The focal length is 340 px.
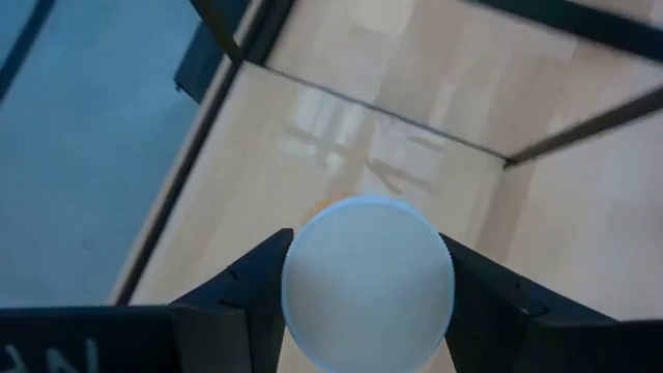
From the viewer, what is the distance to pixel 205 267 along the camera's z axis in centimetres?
22.3

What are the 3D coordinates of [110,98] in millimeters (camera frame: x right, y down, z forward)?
(-805, -325, 1193)

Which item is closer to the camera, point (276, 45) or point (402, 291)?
point (402, 291)

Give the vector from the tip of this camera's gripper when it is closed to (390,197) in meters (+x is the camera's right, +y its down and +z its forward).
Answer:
(0.027, -0.014, 0.115)

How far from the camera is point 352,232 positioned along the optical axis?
83 millimetres

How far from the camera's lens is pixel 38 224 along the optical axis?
3.728 feet

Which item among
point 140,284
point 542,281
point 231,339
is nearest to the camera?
point 231,339

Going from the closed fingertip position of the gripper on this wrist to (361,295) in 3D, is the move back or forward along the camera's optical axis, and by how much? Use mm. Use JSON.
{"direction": "back", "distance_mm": 28}

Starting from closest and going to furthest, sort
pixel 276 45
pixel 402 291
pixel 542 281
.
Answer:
1. pixel 402 291
2. pixel 542 281
3. pixel 276 45

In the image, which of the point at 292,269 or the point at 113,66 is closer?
the point at 292,269

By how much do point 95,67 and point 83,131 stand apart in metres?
0.241

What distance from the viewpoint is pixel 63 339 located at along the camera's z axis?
35mm

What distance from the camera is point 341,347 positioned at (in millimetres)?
81

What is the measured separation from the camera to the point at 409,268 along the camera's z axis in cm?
8.2

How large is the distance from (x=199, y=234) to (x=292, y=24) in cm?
19.5

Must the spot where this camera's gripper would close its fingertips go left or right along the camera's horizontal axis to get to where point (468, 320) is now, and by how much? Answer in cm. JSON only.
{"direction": "right", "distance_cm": 2.0}

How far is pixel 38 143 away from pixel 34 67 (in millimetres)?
295

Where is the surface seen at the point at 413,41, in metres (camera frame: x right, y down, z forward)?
(0.068, -0.126, 0.286)

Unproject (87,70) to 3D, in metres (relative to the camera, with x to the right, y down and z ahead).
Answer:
(-0.904, -0.434, 1.215)

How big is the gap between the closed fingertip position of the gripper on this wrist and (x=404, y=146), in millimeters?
134

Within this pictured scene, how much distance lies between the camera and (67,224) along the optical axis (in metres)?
1.132

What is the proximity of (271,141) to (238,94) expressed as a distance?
0.042 m

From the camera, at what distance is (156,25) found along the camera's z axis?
4.025 feet

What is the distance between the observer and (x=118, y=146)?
1.165 metres

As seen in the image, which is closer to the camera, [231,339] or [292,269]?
[231,339]

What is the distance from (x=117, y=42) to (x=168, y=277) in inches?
53.34

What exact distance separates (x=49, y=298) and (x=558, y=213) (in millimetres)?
1438
